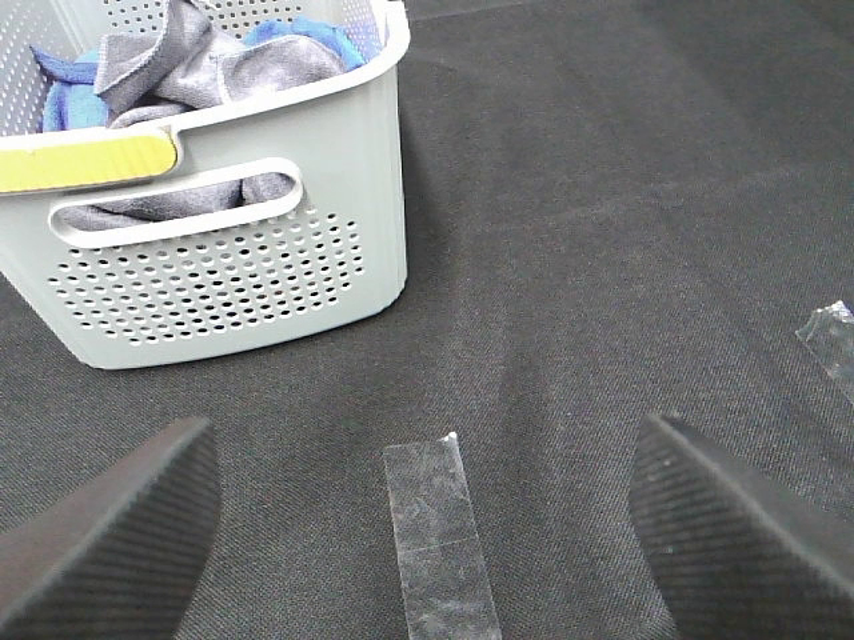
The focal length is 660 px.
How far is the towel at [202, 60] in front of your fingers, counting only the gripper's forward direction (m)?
0.385 m or so.
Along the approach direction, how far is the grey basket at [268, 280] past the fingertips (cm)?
Still 26.4 cm.
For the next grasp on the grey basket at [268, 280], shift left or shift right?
I'm going with left.
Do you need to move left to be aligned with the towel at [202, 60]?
yes
